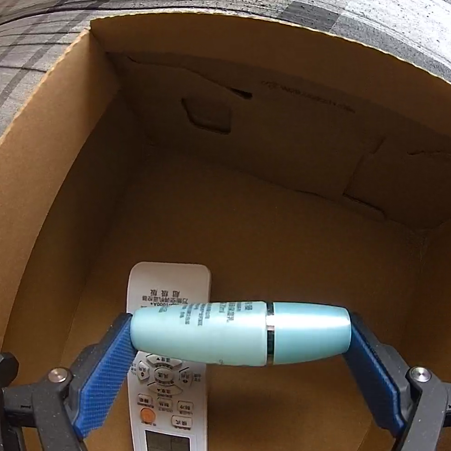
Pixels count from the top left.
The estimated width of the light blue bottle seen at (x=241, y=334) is 2.5 cm.
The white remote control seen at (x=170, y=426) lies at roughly 13.3 cm from the camera.
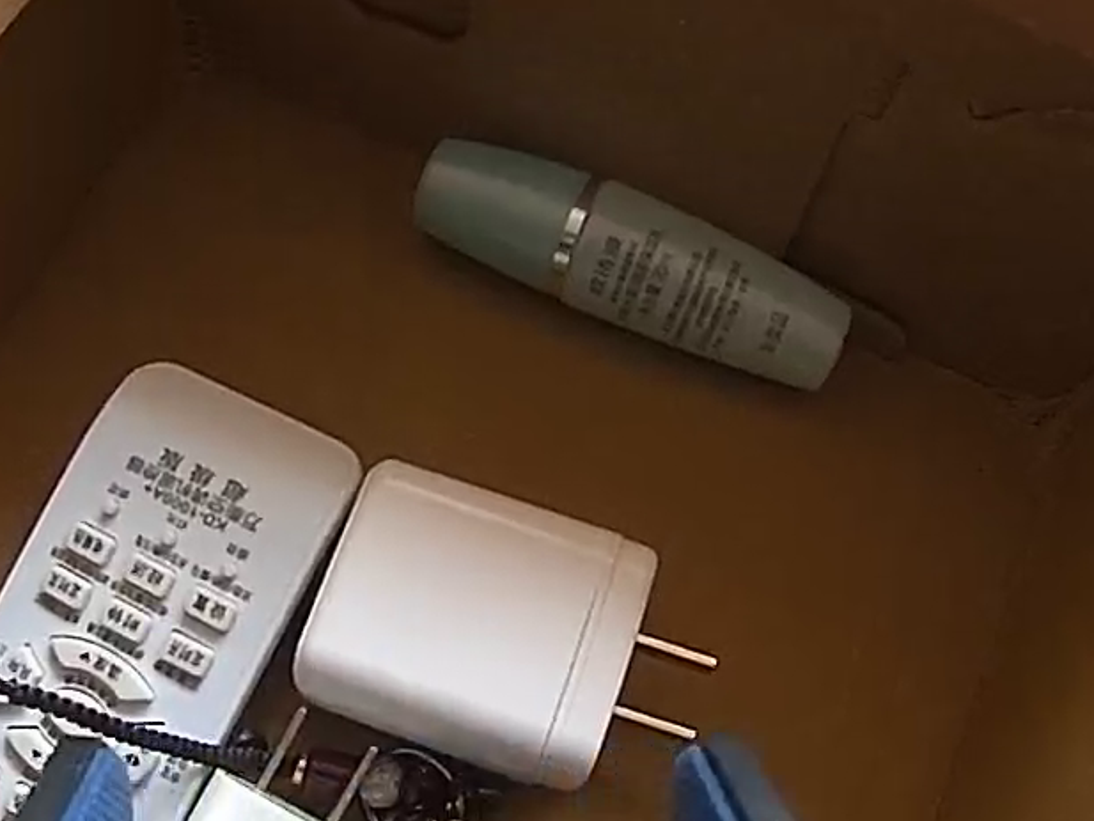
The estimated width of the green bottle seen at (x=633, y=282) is 2.5 cm.
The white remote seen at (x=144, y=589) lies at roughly 17.5 cm from the camera.
